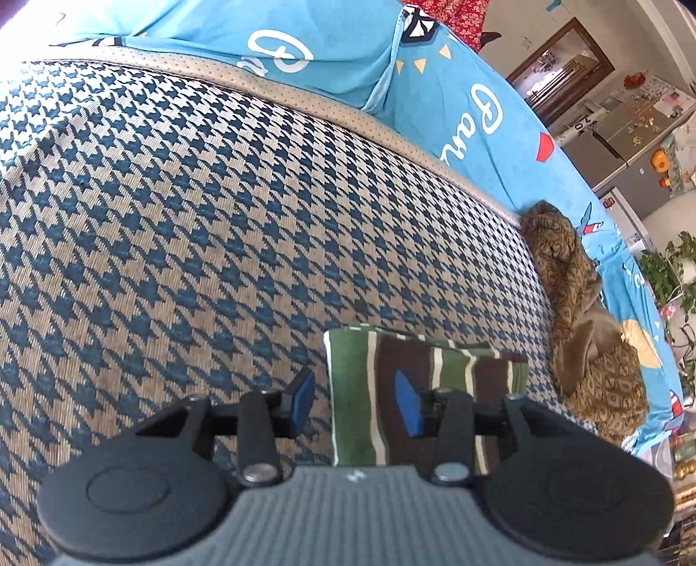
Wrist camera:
**what is distance of the point at column 139, row 268 to the camera**
16 cm or so.

**Tell me the distance from the camera to the point at column 293, row 247.**
The camera is 23 cm from the point at column 293, row 247.

**At what distance from the camera does the crumpled brown patterned garment seen at column 583, row 331 appear?**
46 cm.

**Give the depth of the houndstooth cover seen at column 174, row 218 relative to the camera.**
I'd estimate 19 cm.

**Judge whether the point at column 405, row 134 lies more than 20 cm away from the camera.**
yes

**Quick one: depth of the point at column 609, row 133?**
That's 166 cm.

**What's the range from the camera to the point at column 418, row 96?**
About 36 cm.

